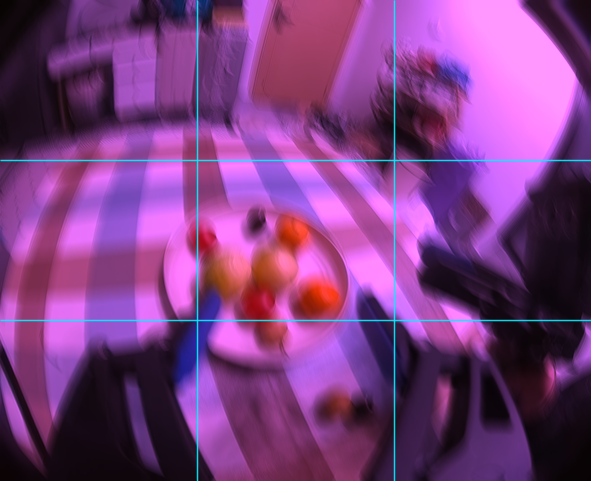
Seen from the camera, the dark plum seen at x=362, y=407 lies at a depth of 6 inches.
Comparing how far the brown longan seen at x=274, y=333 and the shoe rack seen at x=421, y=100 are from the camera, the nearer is the brown longan.
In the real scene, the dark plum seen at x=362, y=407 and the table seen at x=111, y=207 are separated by 15 inches, point to point.
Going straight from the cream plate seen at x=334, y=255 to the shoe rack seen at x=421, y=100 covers 55 inches.
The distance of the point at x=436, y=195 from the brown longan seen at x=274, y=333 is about 53 inches.
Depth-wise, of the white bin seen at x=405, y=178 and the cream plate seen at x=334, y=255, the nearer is the cream plate.
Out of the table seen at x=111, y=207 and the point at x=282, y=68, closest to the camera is the table seen at x=111, y=207.
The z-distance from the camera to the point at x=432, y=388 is 2 inches.
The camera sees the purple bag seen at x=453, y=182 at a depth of 41 inches.
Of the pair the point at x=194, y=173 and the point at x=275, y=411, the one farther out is the point at x=194, y=173.
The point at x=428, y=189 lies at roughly 47 inches from the camera.
